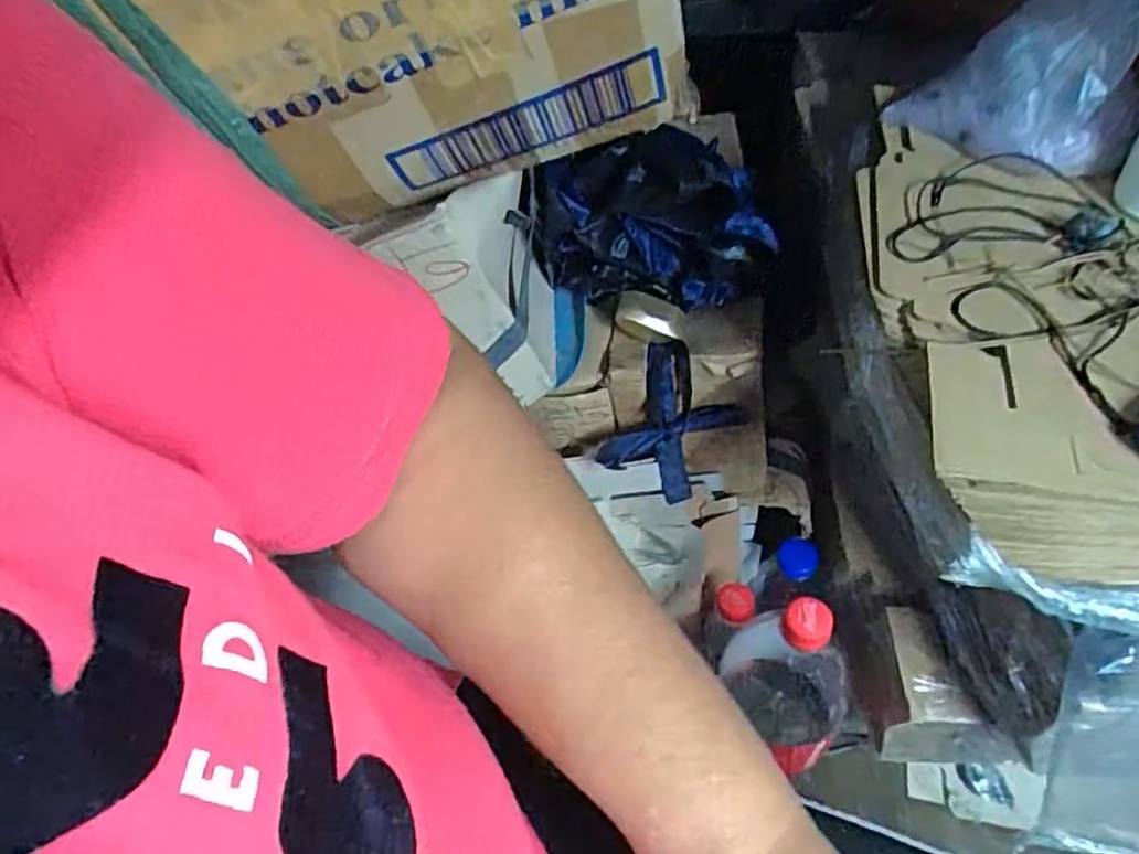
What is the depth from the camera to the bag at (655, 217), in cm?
52.8
